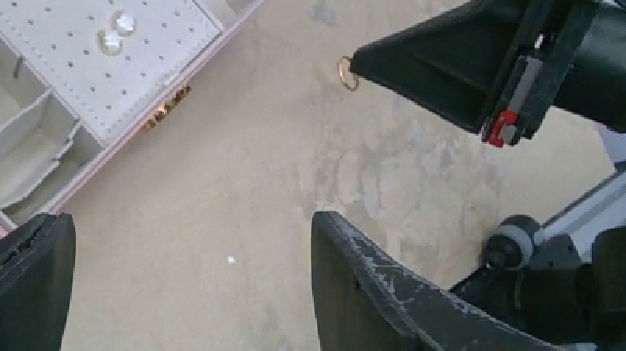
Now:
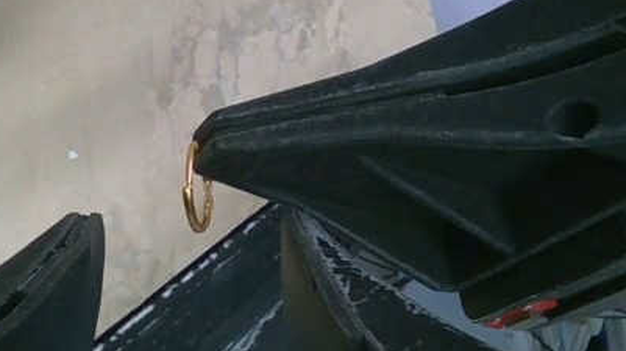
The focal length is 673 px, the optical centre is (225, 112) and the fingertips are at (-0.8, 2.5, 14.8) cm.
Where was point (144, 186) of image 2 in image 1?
[294, 288]
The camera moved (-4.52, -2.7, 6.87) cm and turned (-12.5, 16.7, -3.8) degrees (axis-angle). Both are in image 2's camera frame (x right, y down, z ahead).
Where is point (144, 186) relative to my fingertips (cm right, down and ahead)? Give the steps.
Match in image 1: (294, 288)
Lens distortion: small
Corrected for the turn = (294, 288) rotated by (12.5, -16.7, 3.8) degrees = (90, 135)
Shift in x = 90 - 144 = -54 px
Pixels from centre = 90 - 225 = -135 px
Depth = (focal length × move right - pixels from centre × move ahead) / shift = (673 × (-4.52) - (-135) × 6.87) / (-54) = (-3041.96 - (-927.45)) / (-54) = -2114.51 / (-54) = 39.2 cm
Right of the camera = (x - centre x) × depth / focal length = (144 - 225) × 39.2 / 673 = -4.7 cm
Down from the camera = (y - centre y) × depth / focal length = (186 - 112) × 39.2 / 673 = 4.3 cm
Offset = (right, down, depth) - fingertips = (-4.7, 4.3, 39.2) - (-0.8, 2.5, 14.8) = (-3.9, 1.8, 24.4) cm
Would the fingertips close on that exact spot? no
